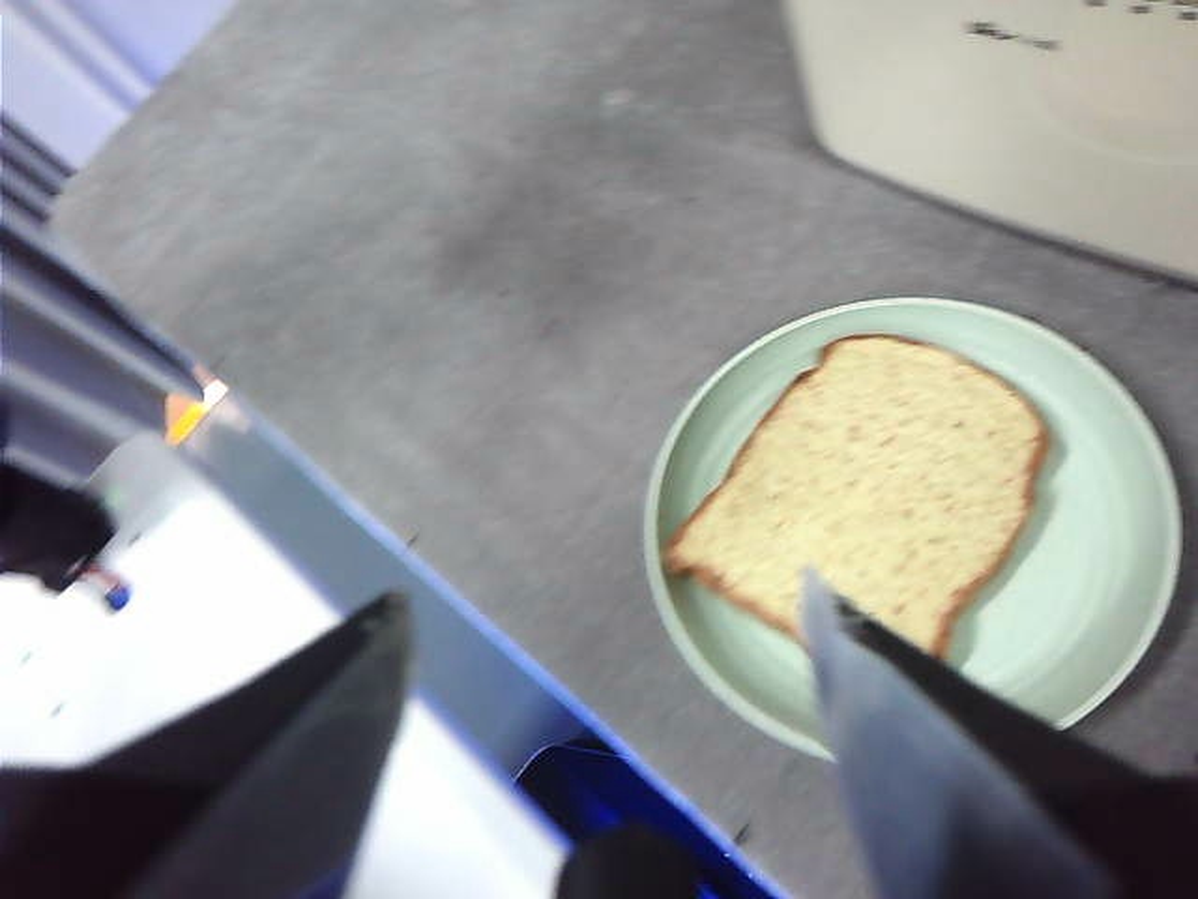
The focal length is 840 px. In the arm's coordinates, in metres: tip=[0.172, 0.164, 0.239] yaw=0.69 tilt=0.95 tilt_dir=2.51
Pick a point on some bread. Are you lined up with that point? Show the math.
Bread: at (888, 472)
Where the gripper would land, going straight down: (800, 810)
Gap right in the picture ~ 0.052 m
Gap up in the picture ~ 0.122 m
Picture right, in the arm's axes = (cos(yaw), sin(yaw)) = (cos(0.69), sin(0.69)) = (0.771, 0.637)
Picture up, in the arm's axes = (-sin(yaw), cos(yaw)) = (-0.637, 0.771)
Move = gap right * picture right + gap up * picture up = 0.052 * (0.771, 0.637) + 0.122 * (-0.637, 0.771) = (-0.038, 0.127) m
Goal = tip + move = (0.172, 0.164) + (-0.038, 0.127) = (0.134, 0.291) m
Length of the move = sqrt((-0.038)**2 + 0.127**2) = 0.133 m
Lined up (within 0.02 m)? 0.133 >= 0.02, so no
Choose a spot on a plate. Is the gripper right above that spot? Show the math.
Plate: at (1067, 618)
Where the gripper would land, going straight down: (800, 810)
Gap right in the picture ~ 0.107 m
Gap up in the picture ~ 0.062 m
Picture right, in the arm's axes = (cos(yaw), sin(yaw)) = (cos(0.69), sin(0.69)) = (0.771, 0.637)
Picture up, in the arm's axes = (-sin(yaw), cos(yaw)) = (-0.637, 0.771)
Move = gap right * picture right + gap up * picture up = 0.107 * (0.771, 0.637) + 0.062 * (-0.637, 0.771) = (0.043, 0.116) m
Goal = tip + move = (0.172, 0.164) + (0.043, 0.116) = (0.215, 0.280) m
Length of the move = sqrt(0.043**2 + 0.116**2) = 0.124 m
Lined up (within 0.02 m)? 0.124 >= 0.02, so no
